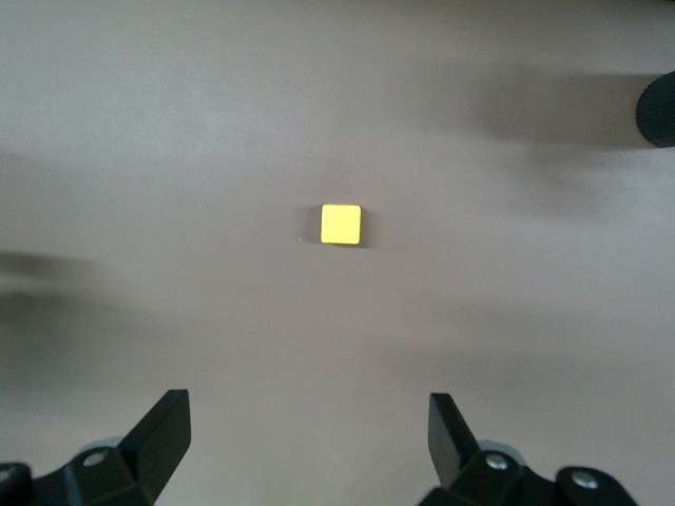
Let me know the depth of point (572,445).
[a] 61cm [b] 22cm [c] 36cm [d] 104cm
-> [a]
Tell me how far into the scene point (309,430) sits, measured from the camera.
[a] 63cm [b] 98cm [c] 154cm [d] 243cm
-> [a]
What's the depth to point (92,172)?
[a] 118cm [b] 58cm [c] 14cm [d] 28cm
-> [b]
